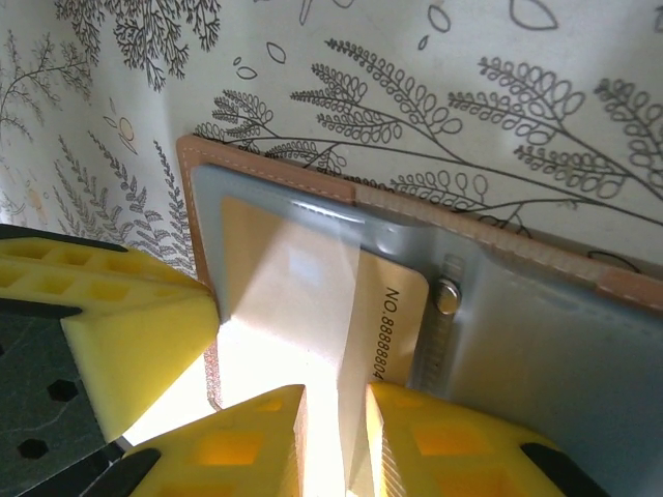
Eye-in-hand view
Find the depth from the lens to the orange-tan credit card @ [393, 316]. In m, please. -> It's about 0.080 m away.
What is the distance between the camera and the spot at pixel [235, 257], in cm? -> Close to 10.7 cm.
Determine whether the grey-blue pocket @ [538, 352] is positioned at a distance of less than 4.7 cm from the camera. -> no
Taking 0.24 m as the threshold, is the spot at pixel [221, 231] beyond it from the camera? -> no
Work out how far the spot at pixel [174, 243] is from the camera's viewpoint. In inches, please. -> The camera is 5.4 in from the spot at pixel [174, 243].
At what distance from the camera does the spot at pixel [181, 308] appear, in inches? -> It's roughly 4.3 in from the lens.
